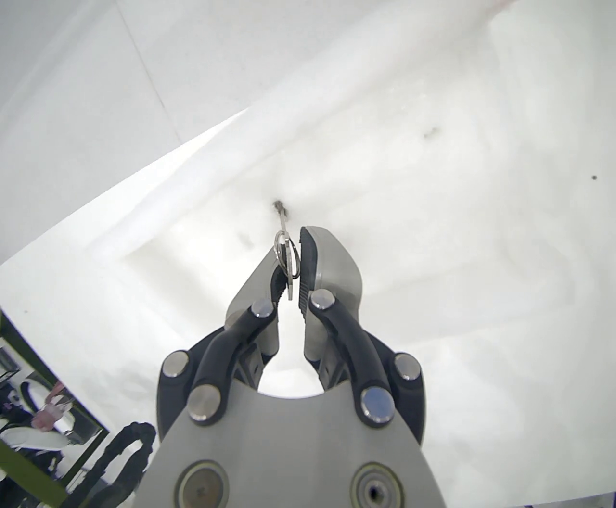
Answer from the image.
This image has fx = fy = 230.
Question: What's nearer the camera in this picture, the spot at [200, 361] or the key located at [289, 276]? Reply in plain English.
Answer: the spot at [200, 361]

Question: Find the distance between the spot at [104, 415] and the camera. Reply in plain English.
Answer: 45.7 cm from the camera.

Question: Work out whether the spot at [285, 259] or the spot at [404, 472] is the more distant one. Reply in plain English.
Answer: The spot at [285, 259] is the farther one.

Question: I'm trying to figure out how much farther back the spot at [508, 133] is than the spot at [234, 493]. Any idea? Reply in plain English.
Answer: About 7.6 cm further away.

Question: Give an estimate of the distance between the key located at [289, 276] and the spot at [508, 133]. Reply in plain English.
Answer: It's about 14.6 cm.

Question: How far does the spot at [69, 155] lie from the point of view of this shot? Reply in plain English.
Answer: Looks like 90.9 cm.

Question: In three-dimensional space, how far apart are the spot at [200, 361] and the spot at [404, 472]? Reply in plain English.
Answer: About 6.1 cm apart.

